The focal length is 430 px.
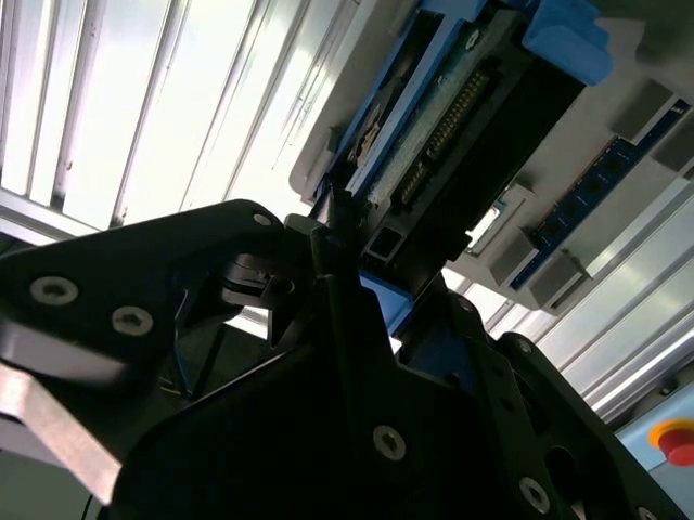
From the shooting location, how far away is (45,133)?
267 millimetres

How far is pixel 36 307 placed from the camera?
62 mm

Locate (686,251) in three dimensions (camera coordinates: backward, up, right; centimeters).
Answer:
(-29.7, 0.4, 23.9)

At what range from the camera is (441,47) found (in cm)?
11.7

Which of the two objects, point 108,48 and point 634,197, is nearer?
point 108,48

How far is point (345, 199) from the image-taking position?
0.14 meters

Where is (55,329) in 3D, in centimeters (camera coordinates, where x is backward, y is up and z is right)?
(-6.0, -1.0, -4.1)

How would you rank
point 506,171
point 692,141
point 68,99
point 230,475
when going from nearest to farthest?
point 230,475 → point 506,171 → point 692,141 → point 68,99

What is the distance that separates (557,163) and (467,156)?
0.19 meters

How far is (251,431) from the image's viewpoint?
64 millimetres

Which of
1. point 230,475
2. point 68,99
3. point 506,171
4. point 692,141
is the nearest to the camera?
point 230,475

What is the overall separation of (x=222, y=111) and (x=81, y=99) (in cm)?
8.5

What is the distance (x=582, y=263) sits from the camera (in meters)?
0.29

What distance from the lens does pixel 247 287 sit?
106mm

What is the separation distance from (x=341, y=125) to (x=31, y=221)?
0.23 m

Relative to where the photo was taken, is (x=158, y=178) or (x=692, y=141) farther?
(x=158, y=178)

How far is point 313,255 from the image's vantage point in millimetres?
106

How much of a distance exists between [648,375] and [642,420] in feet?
0.13

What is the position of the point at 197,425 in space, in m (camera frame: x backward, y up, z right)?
(-0.062, -0.024, -0.021)

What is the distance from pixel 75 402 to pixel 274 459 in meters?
0.03

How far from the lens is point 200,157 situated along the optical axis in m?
0.27

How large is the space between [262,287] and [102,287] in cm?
4.1

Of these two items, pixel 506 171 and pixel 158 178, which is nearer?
pixel 506 171
